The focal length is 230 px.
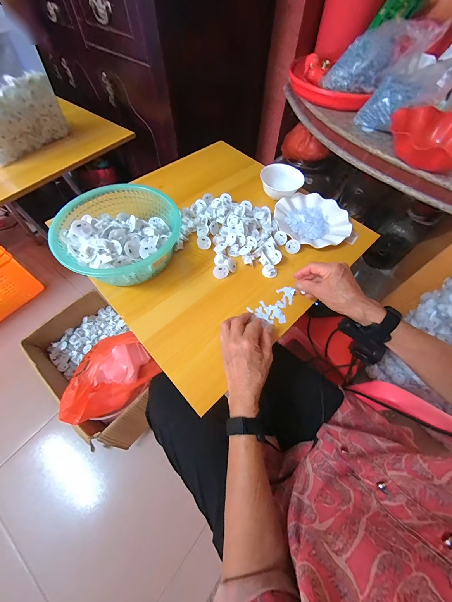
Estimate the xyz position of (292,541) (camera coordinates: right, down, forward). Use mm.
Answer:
(81, 297, 282)

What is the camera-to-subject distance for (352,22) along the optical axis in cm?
80.6

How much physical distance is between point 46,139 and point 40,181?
146mm

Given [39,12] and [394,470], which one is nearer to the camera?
[394,470]

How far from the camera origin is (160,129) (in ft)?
2.649

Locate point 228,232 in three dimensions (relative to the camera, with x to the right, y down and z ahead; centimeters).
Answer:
(0.7, -16.4, 55.0)

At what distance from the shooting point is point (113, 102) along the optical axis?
33.17 inches

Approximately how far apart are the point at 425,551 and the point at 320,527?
8.6 cm

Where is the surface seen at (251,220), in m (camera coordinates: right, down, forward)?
(0.061, -0.193, 0.551)

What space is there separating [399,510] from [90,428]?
0.713 metres

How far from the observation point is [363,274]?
3.706 ft

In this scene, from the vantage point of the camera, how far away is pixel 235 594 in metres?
0.236

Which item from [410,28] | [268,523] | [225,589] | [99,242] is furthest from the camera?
[410,28]

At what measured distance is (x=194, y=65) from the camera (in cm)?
99.7

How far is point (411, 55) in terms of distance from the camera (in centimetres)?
62.3

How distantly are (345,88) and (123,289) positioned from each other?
0.869 meters

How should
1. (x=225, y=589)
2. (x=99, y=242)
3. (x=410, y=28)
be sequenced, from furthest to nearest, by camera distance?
(x=410, y=28) > (x=99, y=242) > (x=225, y=589)

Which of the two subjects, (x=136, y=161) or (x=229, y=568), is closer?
(x=229, y=568)

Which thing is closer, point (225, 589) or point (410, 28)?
point (225, 589)

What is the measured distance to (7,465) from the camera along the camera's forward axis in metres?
0.745

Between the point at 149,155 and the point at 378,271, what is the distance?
1.140 meters

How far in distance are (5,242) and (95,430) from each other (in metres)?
1.249

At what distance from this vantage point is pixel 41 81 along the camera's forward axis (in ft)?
2.120
